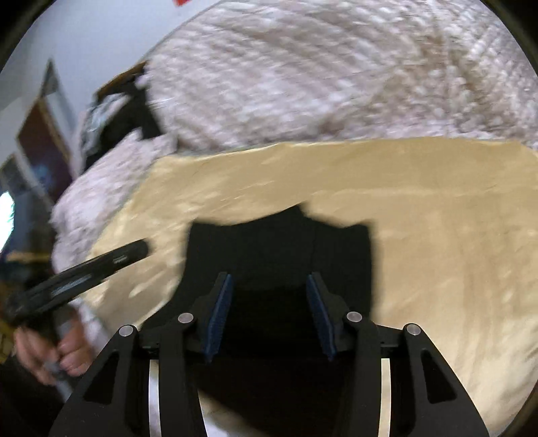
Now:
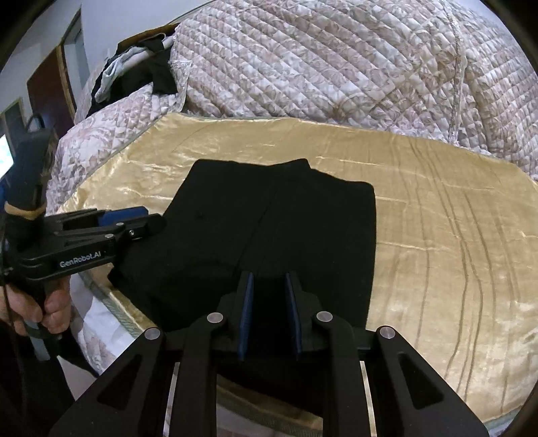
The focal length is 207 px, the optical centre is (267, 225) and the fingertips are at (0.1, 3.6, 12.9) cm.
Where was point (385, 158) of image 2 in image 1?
[382, 175]
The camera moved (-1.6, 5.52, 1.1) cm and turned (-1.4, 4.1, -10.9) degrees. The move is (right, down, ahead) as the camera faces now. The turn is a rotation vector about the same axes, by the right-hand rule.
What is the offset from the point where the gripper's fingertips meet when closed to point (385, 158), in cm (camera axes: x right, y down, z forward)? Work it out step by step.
Same point in image 1: (382, 175)
Lens distortion: too large to triangulate
Depth by eye: about 26.2 cm
Right of the camera: about 17.6 cm
Down from the camera: about -10.0 cm
Offset = (right, down, depth) - fingertips = (17.6, -10.0, 26.2) - (0.1, 3.6, 12.9) = (17.5, -13.6, 13.3) cm
Between the fingers? no
